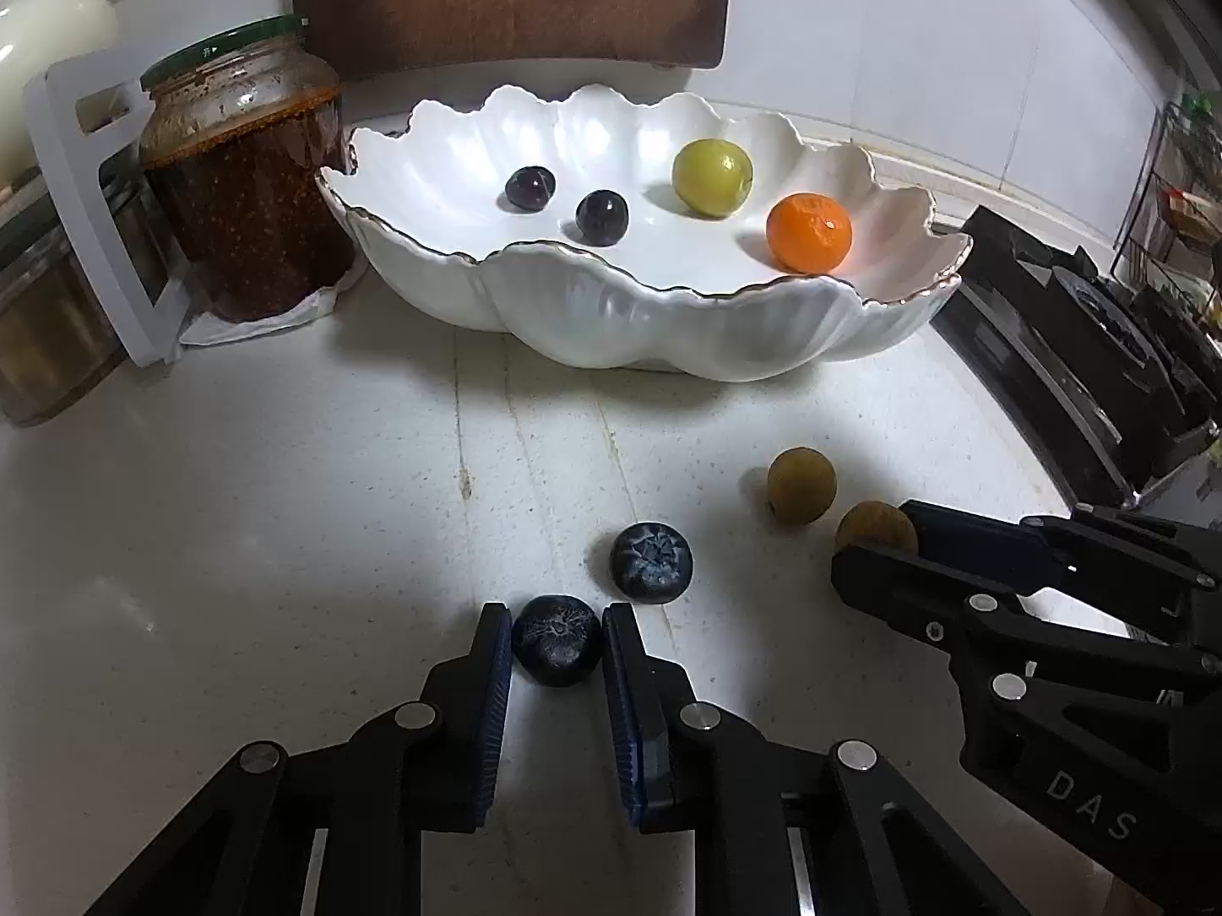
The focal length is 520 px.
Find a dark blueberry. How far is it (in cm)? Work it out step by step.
Pixel: (653, 559)
Edge pixels: (610, 562), (692, 562)
Apparent size = 692 - 610 = 82 px
True size ≈ 2.1 cm
Distance = focal length × true size / apparent size = 520 × 2.1 / 82 = 13.3 cm
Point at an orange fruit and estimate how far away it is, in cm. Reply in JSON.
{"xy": [807, 227], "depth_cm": 20.5}
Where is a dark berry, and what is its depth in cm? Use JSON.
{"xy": [601, 215], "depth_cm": 22.4}
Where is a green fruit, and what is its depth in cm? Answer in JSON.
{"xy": [714, 174], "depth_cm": 23.8}
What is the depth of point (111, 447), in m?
0.17
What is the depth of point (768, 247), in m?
0.24
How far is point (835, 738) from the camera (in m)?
0.11
